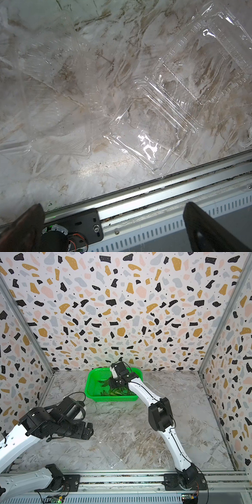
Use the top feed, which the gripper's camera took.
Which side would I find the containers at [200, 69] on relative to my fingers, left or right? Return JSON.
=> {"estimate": "right"}
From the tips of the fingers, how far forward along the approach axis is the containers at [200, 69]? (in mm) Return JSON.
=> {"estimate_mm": 271}
